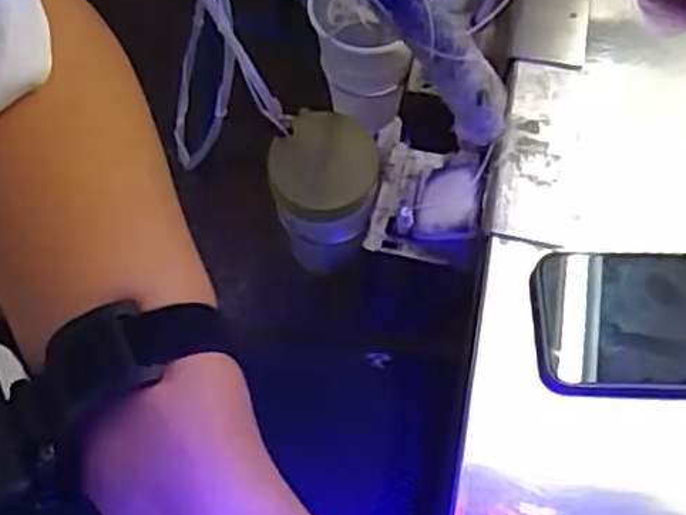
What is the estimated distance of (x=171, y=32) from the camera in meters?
1.22

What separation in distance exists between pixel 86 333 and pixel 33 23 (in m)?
0.12

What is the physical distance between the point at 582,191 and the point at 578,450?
0.18 metres

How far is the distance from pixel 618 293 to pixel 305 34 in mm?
741

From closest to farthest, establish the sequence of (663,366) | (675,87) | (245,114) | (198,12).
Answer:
(663,366), (675,87), (198,12), (245,114)

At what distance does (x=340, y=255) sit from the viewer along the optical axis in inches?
24.21

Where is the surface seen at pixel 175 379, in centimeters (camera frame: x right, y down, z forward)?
(-5.6, 4.0, 28.1)

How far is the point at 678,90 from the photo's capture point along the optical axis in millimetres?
546

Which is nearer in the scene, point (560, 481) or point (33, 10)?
point (33, 10)

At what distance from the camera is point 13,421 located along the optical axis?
11.20 inches

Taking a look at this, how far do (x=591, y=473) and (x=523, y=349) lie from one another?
0.322 ft

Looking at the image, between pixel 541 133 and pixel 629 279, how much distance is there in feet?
0.38

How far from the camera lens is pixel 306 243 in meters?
0.61

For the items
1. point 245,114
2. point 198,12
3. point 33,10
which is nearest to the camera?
point 33,10

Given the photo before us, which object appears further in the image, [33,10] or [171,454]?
[33,10]

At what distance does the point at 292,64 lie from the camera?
1.17 meters

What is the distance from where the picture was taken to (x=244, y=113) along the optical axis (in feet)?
4.36

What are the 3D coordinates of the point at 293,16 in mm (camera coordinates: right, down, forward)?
(-66, -322, 1087)

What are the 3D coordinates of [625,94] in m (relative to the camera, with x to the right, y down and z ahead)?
(0.188, -0.109, 0.551)

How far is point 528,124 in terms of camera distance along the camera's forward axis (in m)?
0.54

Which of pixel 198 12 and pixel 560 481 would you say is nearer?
pixel 560 481

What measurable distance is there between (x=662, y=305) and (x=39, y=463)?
344mm

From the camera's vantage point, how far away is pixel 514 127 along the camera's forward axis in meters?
0.53
